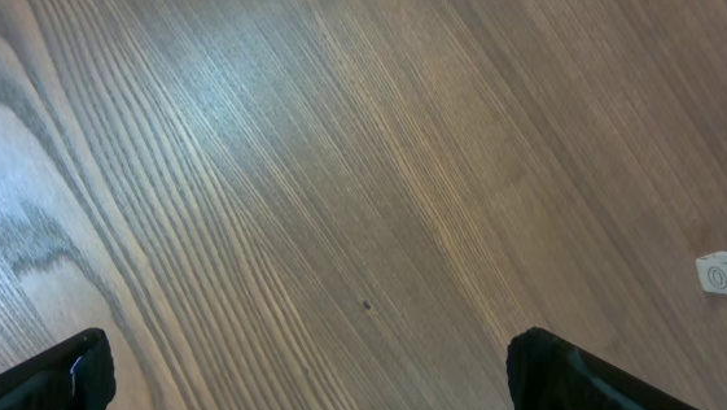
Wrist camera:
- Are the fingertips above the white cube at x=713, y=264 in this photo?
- No.
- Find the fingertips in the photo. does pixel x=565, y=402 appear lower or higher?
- In the photo, pixel x=565, y=402 appears lower than the fingertips.
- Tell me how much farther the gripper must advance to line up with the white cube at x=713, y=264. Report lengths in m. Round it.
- 0.23m more.
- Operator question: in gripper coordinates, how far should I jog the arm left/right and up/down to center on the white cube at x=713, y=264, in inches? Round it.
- It's 14in to the right and 5in down.
